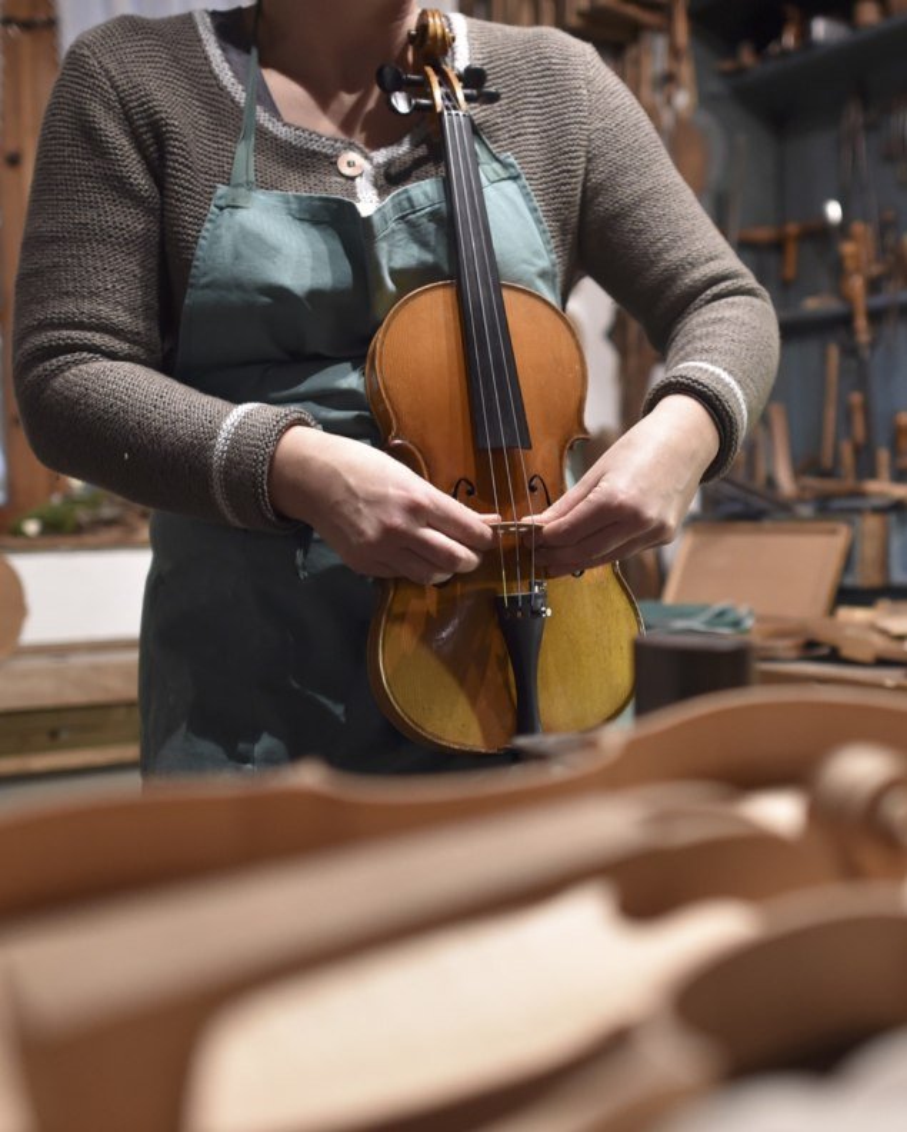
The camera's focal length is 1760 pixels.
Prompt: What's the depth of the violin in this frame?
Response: 1.44 metres

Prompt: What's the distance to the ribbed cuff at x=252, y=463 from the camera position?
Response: 1.31 metres

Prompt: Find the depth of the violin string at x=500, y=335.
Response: 1.45 metres

